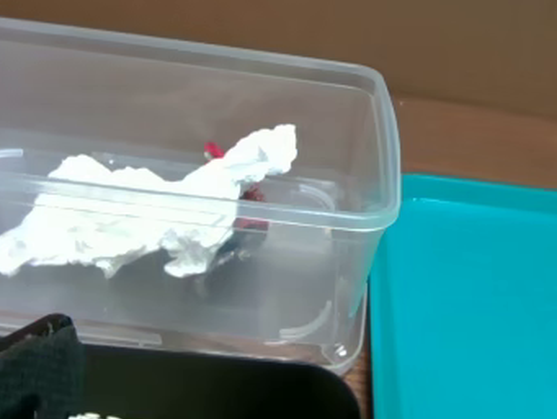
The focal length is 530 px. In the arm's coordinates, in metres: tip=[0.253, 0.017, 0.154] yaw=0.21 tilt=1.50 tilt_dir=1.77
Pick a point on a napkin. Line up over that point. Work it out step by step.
Napkin: at (141, 211)
Going straight down, the gripper lands: below the picture
Gap right in the picture ≈ -0.076 m
Gap up in the picture ≈ 0.124 m
Picture right, in the arm's axes = (cos(yaw), sin(yaw)) = (cos(0.21), sin(0.21)) = (0.978, 0.208)
Picture up, in the arm's axes = (-sin(yaw), cos(yaw)) = (-0.208, 0.978)
Move = gap right * picture right + gap up * picture up = -0.076 * (0.978, 0.208) + 0.124 * (-0.208, 0.978) = (-0.100, 0.105) m
New position = tip + move = (0.253, 0.017) + (-0.100, 0.105) = (0.153, 0.122) m
Distance to move = sqrt((-0.100)^2 + 0.105^2) = 0.145 m
Lined up already (within 0.02 m)? 0.145 >= 0.02, so no
